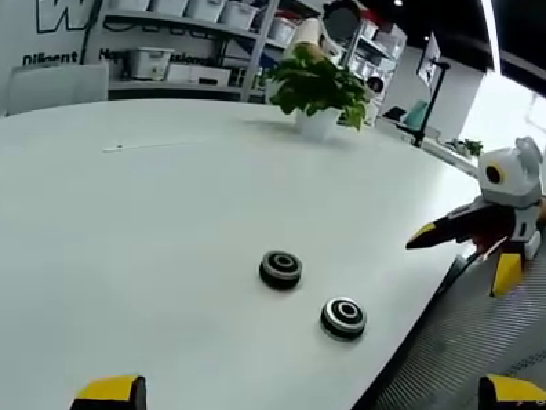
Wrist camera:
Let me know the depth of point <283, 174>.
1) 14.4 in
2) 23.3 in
2)
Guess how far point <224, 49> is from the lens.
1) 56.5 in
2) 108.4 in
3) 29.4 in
2)
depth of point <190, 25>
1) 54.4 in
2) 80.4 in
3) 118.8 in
2)
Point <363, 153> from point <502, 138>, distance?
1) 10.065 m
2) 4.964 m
2)
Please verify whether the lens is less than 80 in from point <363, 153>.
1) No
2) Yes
2)
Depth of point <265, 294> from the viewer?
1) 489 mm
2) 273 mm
2)
